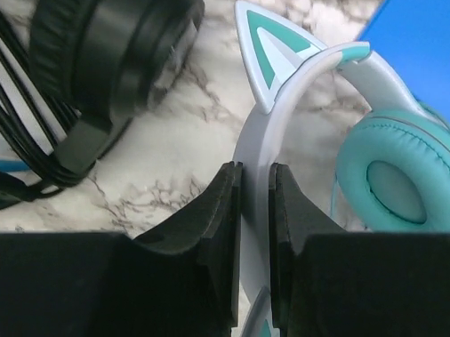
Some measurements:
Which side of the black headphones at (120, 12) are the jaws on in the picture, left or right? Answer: Right
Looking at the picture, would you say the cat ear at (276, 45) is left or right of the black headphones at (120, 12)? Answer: Right
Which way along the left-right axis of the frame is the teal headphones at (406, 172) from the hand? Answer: Right
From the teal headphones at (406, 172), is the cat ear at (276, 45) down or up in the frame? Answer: Up
